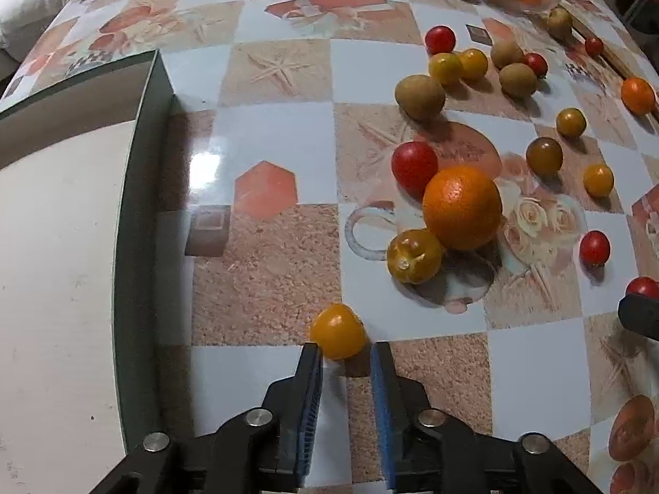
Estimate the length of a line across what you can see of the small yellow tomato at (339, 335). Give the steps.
Real span ≈ 2.2 cm
Edges: (320, 312), (357, 355)
Apparent span = √((357 − 320)² + (355 − 312)²) = 57 px
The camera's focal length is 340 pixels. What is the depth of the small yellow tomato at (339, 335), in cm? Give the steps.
Distance from the camera = focal length × real span ÷ apparent span = 340 × 2.2 ÷ 57 = 13.1 cm
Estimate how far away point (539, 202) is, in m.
0.17
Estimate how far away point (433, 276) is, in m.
0.15
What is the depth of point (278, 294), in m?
0.14
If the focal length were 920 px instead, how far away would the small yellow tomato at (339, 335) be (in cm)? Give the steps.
Distance from the camera = focal length × real span ÷ apparent span = 920 × 2.2 ÷ 57 = 35.5 cm
